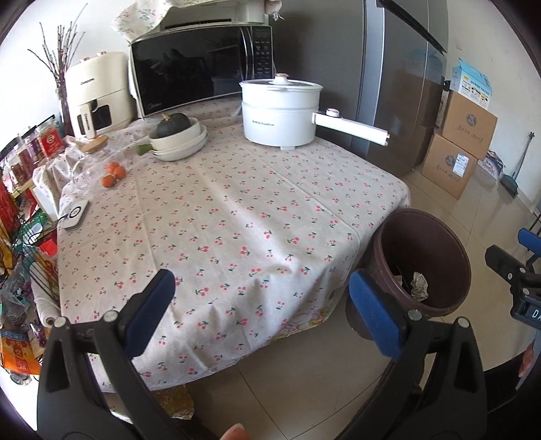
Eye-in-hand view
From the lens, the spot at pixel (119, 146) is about 51.5 centimeters away.
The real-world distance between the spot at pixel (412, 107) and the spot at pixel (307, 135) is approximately 55.5 centimeters.
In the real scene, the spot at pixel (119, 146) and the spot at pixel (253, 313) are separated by 61.0 centimeters, point to point.
